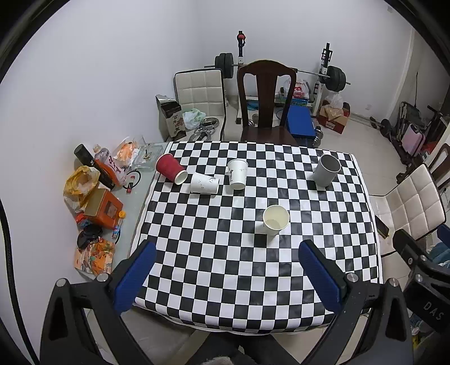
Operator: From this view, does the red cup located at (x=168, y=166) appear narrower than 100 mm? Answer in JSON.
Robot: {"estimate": true}
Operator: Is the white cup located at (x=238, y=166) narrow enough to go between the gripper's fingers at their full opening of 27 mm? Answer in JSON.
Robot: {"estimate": false}
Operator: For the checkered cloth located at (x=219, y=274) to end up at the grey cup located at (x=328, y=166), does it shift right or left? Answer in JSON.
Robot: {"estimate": "right"}
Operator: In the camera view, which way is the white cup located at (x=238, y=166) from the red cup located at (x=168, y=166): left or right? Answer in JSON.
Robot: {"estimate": "right"}
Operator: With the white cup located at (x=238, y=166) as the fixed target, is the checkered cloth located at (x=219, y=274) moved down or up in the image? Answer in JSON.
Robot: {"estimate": "up"}
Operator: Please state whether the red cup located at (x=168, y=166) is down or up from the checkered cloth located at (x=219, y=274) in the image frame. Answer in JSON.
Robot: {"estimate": "up"}
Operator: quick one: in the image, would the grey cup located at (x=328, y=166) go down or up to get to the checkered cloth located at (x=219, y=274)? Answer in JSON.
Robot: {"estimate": "down"}
